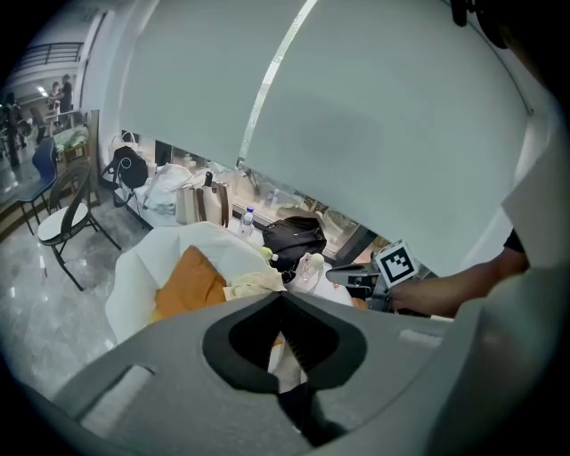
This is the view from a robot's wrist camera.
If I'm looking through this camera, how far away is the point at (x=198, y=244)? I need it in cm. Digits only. 53.4
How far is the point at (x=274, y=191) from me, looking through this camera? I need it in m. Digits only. 1.118
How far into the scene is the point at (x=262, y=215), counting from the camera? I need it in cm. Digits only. 102.8
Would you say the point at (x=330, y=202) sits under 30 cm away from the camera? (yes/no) no
